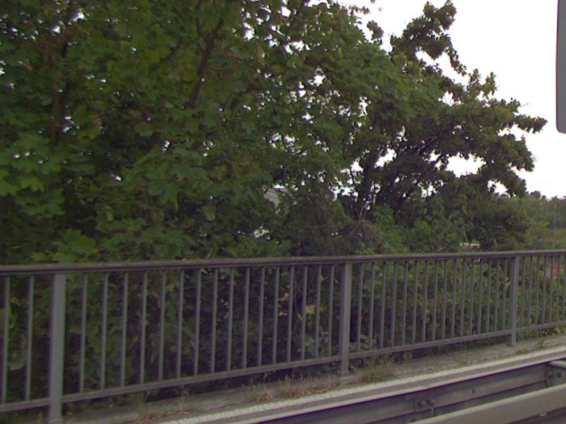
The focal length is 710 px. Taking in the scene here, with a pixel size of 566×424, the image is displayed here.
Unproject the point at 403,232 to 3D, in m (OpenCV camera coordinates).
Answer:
(1.70, 0.28, 9.82)

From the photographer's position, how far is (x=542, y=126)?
35.4ft

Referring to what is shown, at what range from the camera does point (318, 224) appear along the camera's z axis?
984cm

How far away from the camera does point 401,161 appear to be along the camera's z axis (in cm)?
1088

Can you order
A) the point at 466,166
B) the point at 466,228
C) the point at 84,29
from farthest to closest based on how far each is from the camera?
the point at 466,166 > the point at 466,228 > the point at 84,29

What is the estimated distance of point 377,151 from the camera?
11526mm

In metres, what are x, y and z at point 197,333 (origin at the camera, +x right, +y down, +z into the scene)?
(-0.92, 1.32, 8.23)

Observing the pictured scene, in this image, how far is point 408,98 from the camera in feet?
25.6

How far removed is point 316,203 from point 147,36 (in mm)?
3411

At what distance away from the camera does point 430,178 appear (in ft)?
37.4

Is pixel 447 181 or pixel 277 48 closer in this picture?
pixel 277 48

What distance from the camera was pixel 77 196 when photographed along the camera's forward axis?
7778mm

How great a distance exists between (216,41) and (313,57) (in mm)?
1049

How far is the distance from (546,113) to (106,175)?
7.03 meters

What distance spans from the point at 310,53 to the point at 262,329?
13.3ft

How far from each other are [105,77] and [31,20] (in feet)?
4.03

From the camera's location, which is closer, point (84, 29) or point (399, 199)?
point (84, 29)

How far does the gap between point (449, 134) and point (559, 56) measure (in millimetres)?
6529

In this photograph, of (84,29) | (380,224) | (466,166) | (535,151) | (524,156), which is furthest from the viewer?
(466,166)

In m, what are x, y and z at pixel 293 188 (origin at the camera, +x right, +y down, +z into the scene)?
(0.17, -0.30, 9.41)

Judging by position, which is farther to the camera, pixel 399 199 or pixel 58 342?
pixel 399 199

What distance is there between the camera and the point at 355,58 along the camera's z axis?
6.85 m

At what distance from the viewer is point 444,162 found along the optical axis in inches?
465
